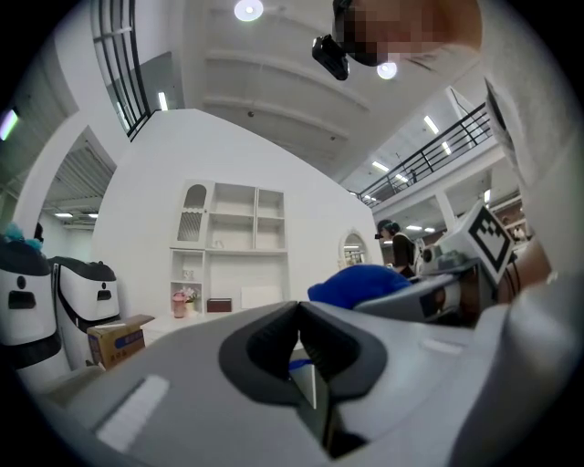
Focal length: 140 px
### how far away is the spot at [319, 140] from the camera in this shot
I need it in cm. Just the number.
479

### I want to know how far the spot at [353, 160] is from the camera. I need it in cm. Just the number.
513

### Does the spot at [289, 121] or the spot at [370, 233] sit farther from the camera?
spot at [289, 121]

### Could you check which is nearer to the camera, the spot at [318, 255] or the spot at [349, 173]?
spot at [318, 255]

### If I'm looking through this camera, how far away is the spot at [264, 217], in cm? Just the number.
127

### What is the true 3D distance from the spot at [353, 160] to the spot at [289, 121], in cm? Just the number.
299

